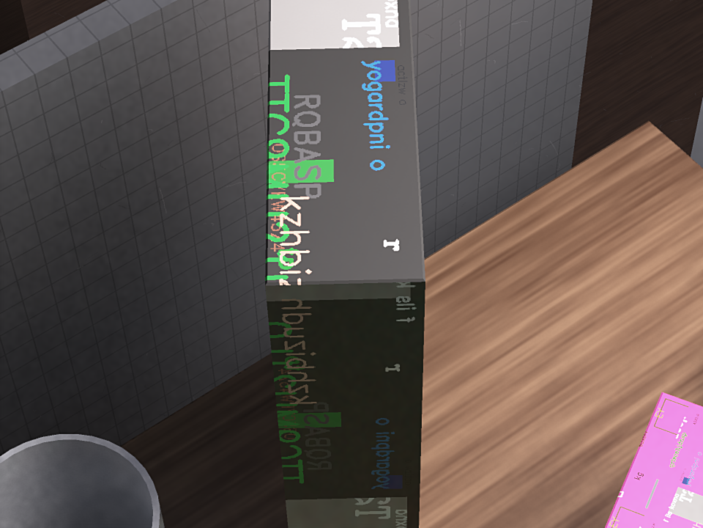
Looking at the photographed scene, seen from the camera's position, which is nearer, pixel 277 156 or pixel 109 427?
pixel 277 156

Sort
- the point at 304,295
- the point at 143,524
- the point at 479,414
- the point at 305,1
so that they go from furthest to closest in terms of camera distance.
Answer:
the point at 479,414, the point at 143,524, the point at 305,1, the point at 304,295

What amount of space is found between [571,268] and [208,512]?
24.7cm

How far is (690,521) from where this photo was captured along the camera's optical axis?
29.54 inches

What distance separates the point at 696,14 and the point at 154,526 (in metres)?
1.680

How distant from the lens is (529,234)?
3.285ft

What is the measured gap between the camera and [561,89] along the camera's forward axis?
110.4 centimetres

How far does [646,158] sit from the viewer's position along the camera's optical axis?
3.390 ft

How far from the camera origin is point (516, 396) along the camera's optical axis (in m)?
0.936

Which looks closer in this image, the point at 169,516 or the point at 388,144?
the point at 388,144

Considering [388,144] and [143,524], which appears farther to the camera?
[143,524]

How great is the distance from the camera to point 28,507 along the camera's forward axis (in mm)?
837

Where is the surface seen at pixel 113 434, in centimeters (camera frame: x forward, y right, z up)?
(104.4, -14.0, -10.0)

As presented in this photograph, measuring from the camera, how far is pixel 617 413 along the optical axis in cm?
92.9

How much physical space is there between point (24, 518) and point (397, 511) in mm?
208

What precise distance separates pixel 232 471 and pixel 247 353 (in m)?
0.174

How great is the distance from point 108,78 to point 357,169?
0.791 ft

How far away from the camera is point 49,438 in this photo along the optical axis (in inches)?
31.67

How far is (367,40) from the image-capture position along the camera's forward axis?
669 millimetres

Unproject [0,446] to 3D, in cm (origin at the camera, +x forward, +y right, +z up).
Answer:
(98.0, -19.4, -10.1)

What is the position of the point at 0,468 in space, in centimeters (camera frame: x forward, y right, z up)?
(80.0, -15.8, -9.2)

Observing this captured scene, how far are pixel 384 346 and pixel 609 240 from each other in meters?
0.392

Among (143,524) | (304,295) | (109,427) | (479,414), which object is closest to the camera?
(304,295)
